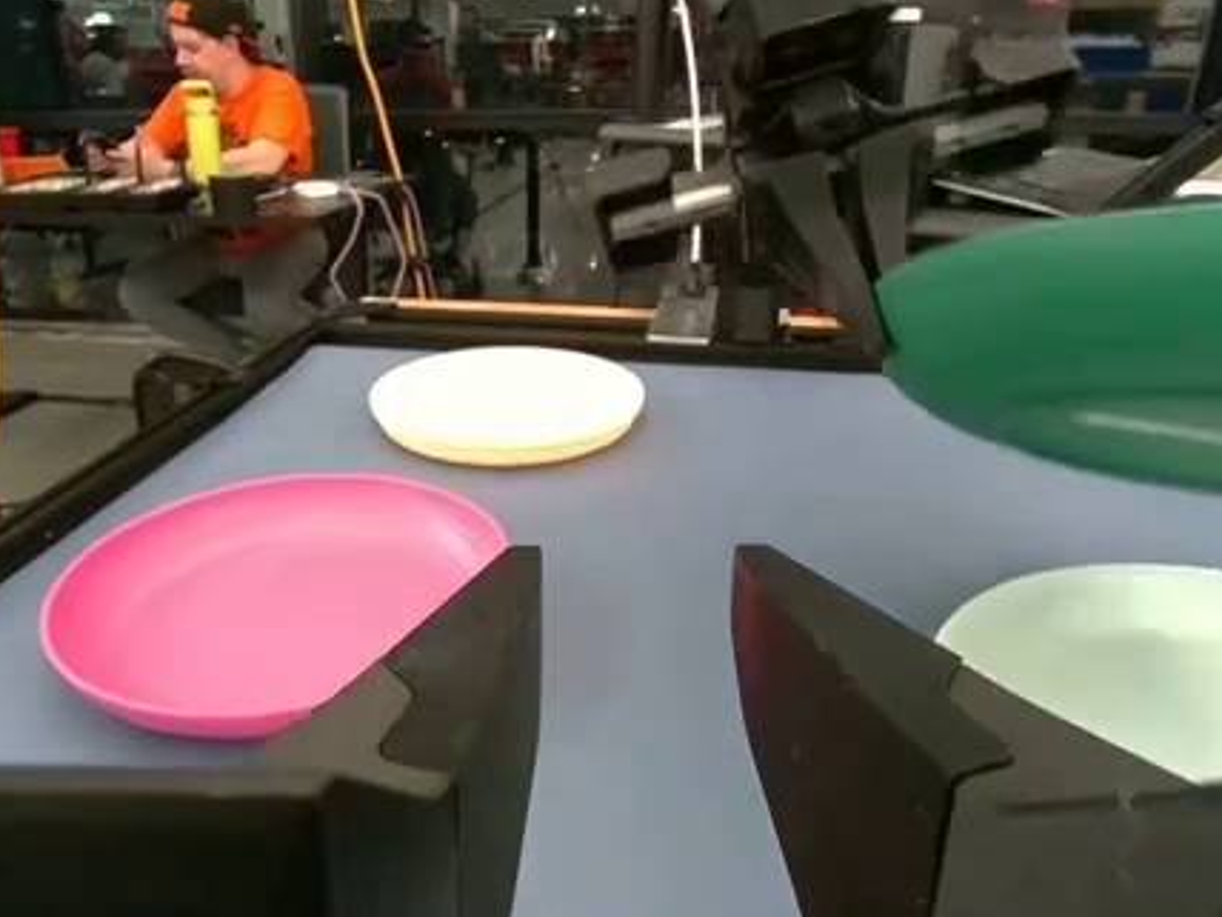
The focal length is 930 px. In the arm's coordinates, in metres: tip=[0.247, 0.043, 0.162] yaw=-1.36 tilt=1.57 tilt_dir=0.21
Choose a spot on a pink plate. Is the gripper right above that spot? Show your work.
Pink plate: at (238, 601)
Going straight down, the gripper lands: below the picture
Gap right in the picture ≈ -0.149 m
Gap up in the picture ≈ 0.269 m
Picture right, in the arm's axes = (cos(yaw), sin(yaw)) = (cos(-1.36), sin(-1.36)) = (0.209, -0.978)
Picture up, in the arm's axes = (-sin(yaw), cos(yaw)) = (0.978, 0.209)
Move = gap right · picture right + gap up · picture up = -0.149 · (0.209, -0.978) + 0.269 · (0.978, 0.209) = (0.232, 0.202) m
Goal = tip + move = (0.247, 0.043) + (0.232, 0.202) = (0.479, 0.245) m
Length of the move = √(0.232² + 0.202²) = 0.308 m
Lined up (within 0.02 m)? 0.308 ≥ 0.02, so no
